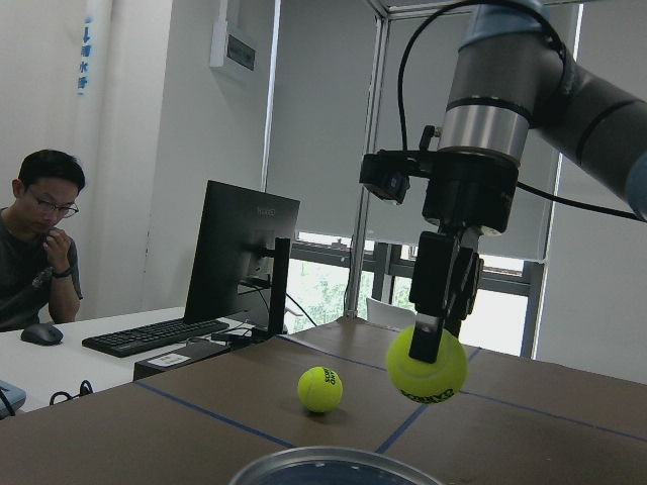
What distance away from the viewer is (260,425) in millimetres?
648

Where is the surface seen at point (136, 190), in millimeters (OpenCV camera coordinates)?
(-918, -266, 2309)

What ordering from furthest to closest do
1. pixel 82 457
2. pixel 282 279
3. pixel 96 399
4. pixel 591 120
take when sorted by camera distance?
pixel 282 279 → pixel 96 399 → pixel 82 457 → pixel 591 120

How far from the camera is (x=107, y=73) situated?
2.392 metres

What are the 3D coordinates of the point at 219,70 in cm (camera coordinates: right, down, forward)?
(-56.9, -95.9, 257.8)

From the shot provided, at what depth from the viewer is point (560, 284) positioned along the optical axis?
2.274 meters

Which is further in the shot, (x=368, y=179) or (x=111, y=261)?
(x=111, y=261)

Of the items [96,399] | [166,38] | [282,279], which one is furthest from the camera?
[166,38]

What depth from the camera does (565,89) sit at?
0.403 m

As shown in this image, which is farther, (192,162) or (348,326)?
(192,162)

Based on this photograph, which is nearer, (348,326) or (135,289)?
(348,326)

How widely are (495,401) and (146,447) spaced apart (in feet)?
1.990

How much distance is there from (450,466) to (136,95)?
2.269m

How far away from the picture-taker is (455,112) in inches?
15.07

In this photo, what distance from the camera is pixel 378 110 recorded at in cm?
143.3

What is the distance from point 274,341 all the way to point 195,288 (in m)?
0.215

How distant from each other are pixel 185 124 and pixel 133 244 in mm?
660

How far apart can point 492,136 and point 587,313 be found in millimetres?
2207

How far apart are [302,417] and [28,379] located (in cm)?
61.0

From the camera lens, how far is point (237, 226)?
1122 mm

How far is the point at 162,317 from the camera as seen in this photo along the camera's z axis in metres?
1.562

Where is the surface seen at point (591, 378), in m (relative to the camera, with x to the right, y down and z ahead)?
(0.614, 0.307, 1.070)

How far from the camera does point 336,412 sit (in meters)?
0.721
